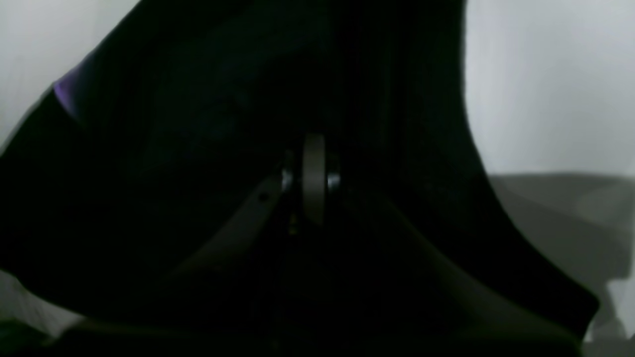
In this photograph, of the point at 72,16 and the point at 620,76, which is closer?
the point at 620,76

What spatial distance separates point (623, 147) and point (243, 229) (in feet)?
0.365

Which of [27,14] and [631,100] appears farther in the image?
[27,14]

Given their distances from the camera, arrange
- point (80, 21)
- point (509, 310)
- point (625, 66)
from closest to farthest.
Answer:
point (509, 310)
point (625, 66)
point (80, 21)

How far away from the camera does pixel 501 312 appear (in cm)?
4.9

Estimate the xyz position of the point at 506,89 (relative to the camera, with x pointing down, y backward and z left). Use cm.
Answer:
(-3.0, -9.1, -6.4)

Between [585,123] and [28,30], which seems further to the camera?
[28,30]

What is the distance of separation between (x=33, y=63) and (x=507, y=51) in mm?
356

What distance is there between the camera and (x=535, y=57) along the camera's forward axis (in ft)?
0.277

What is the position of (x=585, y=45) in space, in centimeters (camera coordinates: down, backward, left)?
(-3.9, -7.7, -7.8)

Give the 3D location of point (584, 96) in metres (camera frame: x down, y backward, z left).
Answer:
(-0.025, -0.080, -0.079)

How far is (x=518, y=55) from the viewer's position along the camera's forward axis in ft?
0.286

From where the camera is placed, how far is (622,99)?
76 millimetres

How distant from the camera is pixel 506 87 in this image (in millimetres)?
91

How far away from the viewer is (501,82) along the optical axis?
92 mm

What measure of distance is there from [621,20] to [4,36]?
0.442 metres

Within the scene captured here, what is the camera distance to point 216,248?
0.217ft

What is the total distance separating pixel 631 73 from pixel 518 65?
2.7cm

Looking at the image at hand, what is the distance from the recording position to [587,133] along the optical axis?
8.1cm

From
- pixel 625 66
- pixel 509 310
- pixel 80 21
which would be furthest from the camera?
pixel 80 21

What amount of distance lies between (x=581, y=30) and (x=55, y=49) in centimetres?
32.9

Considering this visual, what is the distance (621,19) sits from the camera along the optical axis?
73mm
